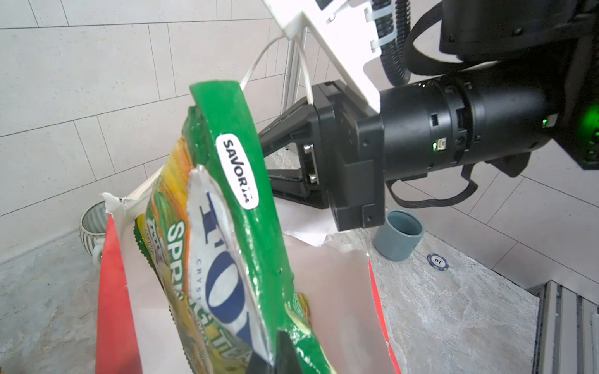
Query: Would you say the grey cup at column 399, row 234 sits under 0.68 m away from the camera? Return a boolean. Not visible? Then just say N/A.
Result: true
